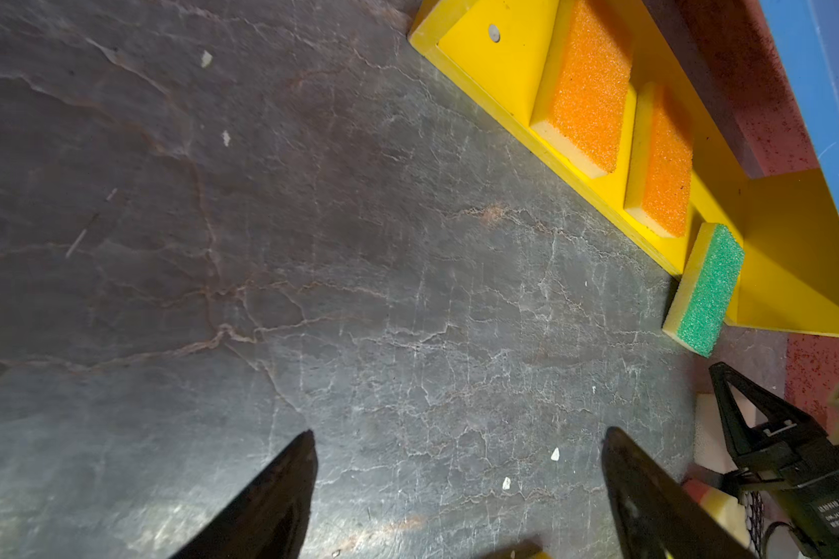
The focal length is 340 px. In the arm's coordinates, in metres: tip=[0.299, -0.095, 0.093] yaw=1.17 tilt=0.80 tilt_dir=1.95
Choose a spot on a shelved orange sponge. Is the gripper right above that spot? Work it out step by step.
Shelved orange sponge: pixel (579, 104)
Where the gripper would land: (351, 379)
Error right in the image ≈ 0.135 m
Error up in the image ≈ 0.151 m
Image right, in the arm's axes = (cos(yaw), sin(yaw)) = (cos(1.17), sin(1.17)) = (0.390, 0.921)
Image up, in the arm's axes = (-sin(yaw), cos(yaw)) = (-0.921, 0.390)
Move = error right × image right + error up × image up = 0.135 × (0.390, 0.921) + 0.151 × (-0.921, 0.390) = (-0.086, 0.183) m
Goal = tip + move = (0.299, -0.095) + (-0.086, 0.183) = (0.213, 0.088) m
Distance to move = √((-0.086)² + 0.183²) = 0.202 m
Lined up (within 0.02 m)? 0.202 ≥ 0.02, so no
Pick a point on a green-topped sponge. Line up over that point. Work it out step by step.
Green-topped sponge: pixel (696, 312)
Where the gripper would land: (351, 379)
Error right in the image ≈ 0.335 m
Error up in the image ≈ 0.012 m
Image right, in the arm's axes = (cos(yaw), sin(yaw)) = (cos(1.17), sin(1.17)) = (0.390, 0.921)
Image up, in the arm's axes = (-sin(yaw), cos(yaw)) = (-0.921, 0.390)
Move = error right × image right + error up × image up = 0.335 × (0.390, 0.921) + 0.012 × (-0.921, 0.390) = (0.120, 0.313) m
Goal = tip + move = (0.299, -0.095) + (0.120, 0.313) = (0.419, 0.218) m
Distance to move = √(0.120² + 0.313²) = 0.335 m
Lined up before moving (within 0.02 m)? 0.335 ≥ 0.02, so no
